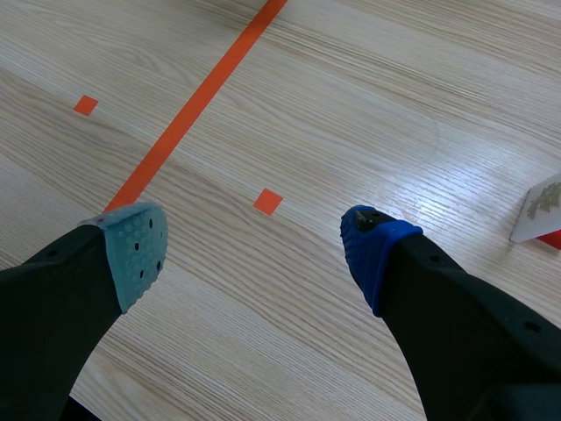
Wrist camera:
The spot at pixel (318, 363) sits 26.3 centimeters from the camera.
Looking through the camera, the spot at pixel (369, 179) is about 31.3 centimeters away.
The spot at pixel (125, 244) lies at roughly 10.9 centimeters from the camera.
